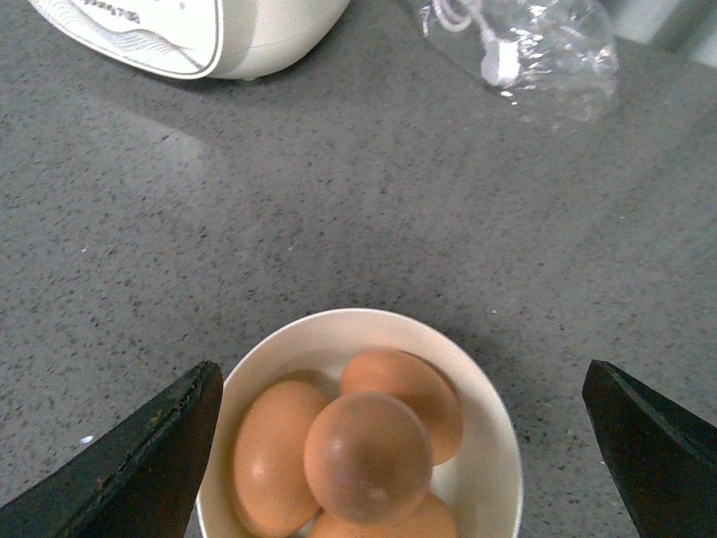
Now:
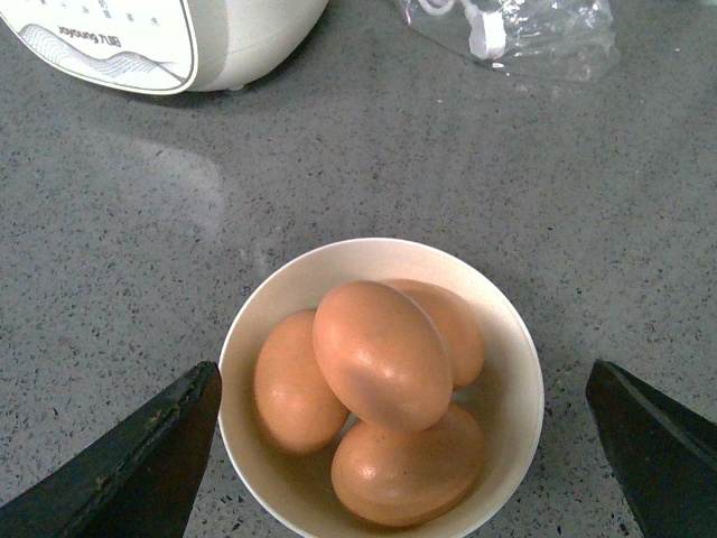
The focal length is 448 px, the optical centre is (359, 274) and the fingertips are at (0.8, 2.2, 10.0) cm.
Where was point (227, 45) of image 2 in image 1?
[251, 40]
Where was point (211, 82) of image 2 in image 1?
[228, 72]
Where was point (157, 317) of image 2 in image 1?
[159, 312]
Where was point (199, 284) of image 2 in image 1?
[204, 282]
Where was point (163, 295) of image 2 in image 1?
[166, 290]
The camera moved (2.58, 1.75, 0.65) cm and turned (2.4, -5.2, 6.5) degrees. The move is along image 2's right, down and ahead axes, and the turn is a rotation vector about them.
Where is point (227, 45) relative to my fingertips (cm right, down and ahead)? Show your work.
Match in image 1: (251, 40)
Lens distortion: small
Corrected for the turn = (251, 40) rotated by (-2.4, 5.2, -6.5) degrees = (271, 78)
Disparity in x = 271 - 227 = 44 px
Pixels from centre = 271 - 359 = -88 px
Depth = (focal length · move right - pixels from centre · move ahead) / disparity = (448 · 2.58 - (-88) · 0.65) / 44 = (1155.84 - (-57.2)) / 44 = 1213.04 / 44 = 27.6 cm
Right of the camera ≈ -8.3 cm
Down from the camera ≈ -14.2 cm
Offset = (right, down, depth) - fingertips = (-8.3, -14.2, 27.6) - (0.8, 2.2, 10.0) = (-9.1, -16.4, 17.6) cm
Between the fingers? no
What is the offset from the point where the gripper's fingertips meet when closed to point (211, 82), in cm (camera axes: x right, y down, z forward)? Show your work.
Match in image 1: (228, 72)
Lens distortion: small
Corrected for the turn = (228, 72) rotated by (-2.4, 5.2, -6.5) degrees = (253, 112)
Disparity in x = 253 - 211 = 42 px
Pixels from centre = 253 - 359 = -106 px
Depth = (focal length · move right - pixels from centre · move ahead) / disparity = (448 · 2.58 - (-106) · 0.65) / 42 = (1155.84 - (-68.9)) / 42 = 1224.74 / 42 = 29.2 cm
Right of the camera ≈ -9.8 cm
Down from the camera ≈ -12.7 cm
Offset = (right, down, depth) - fingertips = (-9.8, -12.7, 29.2) - (0.8, 2.2, 10.0) = (-10.6, -14.9, 19.2) cm
Between the fingers? no
